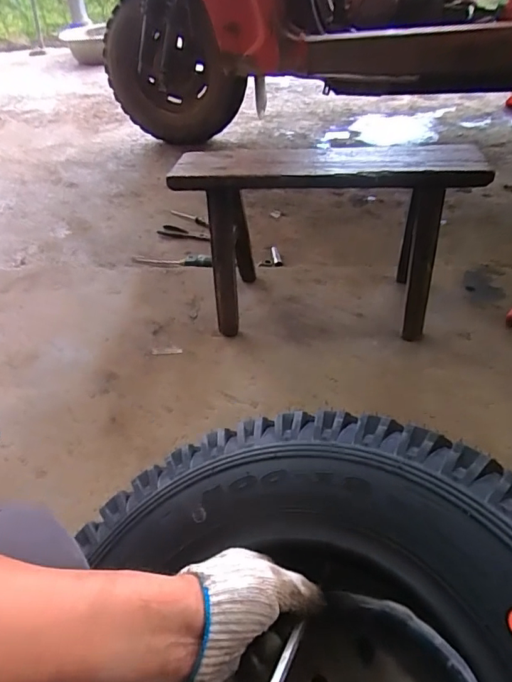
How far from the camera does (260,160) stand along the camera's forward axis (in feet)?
2.823

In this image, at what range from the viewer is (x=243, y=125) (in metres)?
2.135

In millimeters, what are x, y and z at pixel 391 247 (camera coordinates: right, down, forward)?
(339, -235, 1187)

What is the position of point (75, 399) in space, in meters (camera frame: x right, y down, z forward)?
(-0.324, 0.105, 0.851)

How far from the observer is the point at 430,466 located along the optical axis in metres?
0.380

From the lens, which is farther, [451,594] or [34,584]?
[451,594]

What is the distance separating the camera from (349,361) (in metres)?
0.897

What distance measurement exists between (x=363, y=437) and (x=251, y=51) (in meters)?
1.233

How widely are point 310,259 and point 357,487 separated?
0.869 meters

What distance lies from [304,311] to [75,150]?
145.9 cm

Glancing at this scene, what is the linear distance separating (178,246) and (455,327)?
0.758 metres

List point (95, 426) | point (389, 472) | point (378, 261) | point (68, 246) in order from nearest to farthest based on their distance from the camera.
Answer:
point (389, 472)
point (95, 426)
point (378, 261)
point (68, 246)

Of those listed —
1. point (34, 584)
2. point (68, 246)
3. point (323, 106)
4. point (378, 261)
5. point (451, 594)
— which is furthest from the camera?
point (323, 106)

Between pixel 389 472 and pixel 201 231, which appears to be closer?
pixel 389 472

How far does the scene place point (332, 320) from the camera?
3.238 ft

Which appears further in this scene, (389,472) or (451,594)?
(389,472)

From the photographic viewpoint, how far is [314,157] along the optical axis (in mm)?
874

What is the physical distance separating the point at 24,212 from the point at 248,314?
3.171ft

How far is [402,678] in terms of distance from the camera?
1.381 ft

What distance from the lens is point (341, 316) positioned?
992 mm

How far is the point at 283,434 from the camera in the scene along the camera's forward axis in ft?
1.475

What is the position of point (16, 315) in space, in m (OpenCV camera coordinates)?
(-0.548, -0.058, 1.081)

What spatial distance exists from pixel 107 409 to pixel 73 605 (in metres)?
0.558
